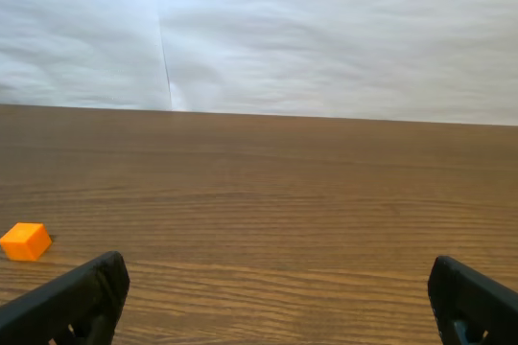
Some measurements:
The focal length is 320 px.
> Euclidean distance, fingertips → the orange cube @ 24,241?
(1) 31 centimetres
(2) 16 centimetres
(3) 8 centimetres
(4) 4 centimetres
(1) 31 centimetres
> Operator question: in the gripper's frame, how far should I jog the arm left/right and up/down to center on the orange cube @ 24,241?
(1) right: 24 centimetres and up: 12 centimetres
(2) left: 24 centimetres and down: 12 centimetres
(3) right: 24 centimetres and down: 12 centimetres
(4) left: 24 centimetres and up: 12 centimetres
(2) left: 24 centimetres and down: 12 centimetres
